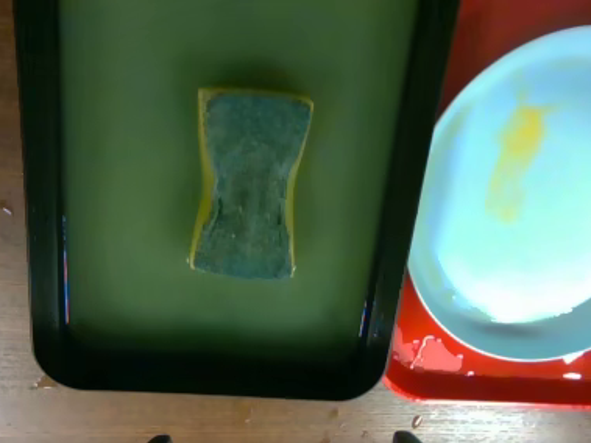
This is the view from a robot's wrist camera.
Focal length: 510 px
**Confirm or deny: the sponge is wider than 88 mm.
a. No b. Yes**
a

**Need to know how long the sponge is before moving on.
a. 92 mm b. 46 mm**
a

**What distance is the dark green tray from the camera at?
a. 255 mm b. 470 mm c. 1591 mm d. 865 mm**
a

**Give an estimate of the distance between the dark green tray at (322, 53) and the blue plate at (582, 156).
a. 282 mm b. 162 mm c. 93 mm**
b

